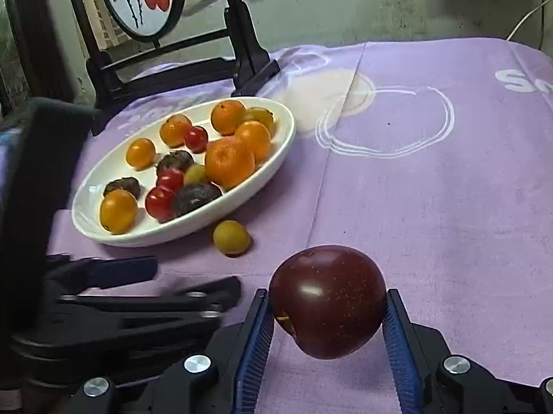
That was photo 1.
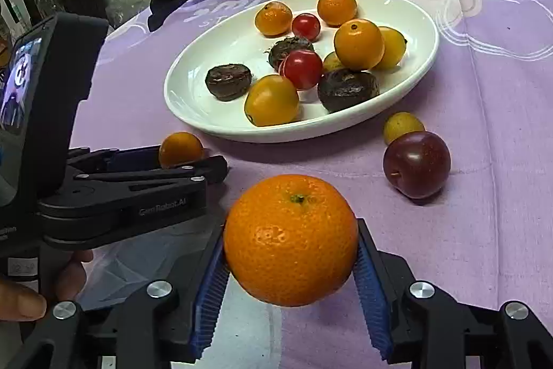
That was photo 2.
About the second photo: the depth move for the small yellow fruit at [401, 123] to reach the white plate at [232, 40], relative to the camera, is farther
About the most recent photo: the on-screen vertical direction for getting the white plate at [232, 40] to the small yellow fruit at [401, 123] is down
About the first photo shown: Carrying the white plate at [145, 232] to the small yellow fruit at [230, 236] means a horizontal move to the right in the frame.
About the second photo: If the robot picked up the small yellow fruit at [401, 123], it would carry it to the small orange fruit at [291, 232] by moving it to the left in the frame.
